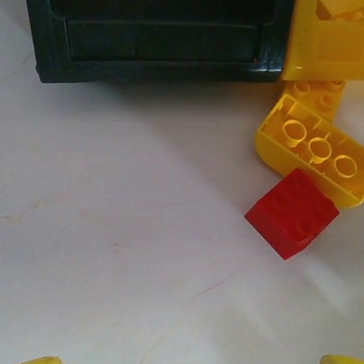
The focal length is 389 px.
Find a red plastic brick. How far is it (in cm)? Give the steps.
Location: (295, 214)
Edge pixels: (265, 240), (317, 189)
Span in the image = sqrt((317 - 265)^2 + (240 - 189)^2) = 73 px
Real span: about 3.6 cm
Distance from the camera = focal length * real span / span in the image = 389 * 3.6 / 73 = 19.2 cm
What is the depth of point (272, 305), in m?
0.19
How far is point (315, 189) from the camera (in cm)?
19.1
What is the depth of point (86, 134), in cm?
20.2
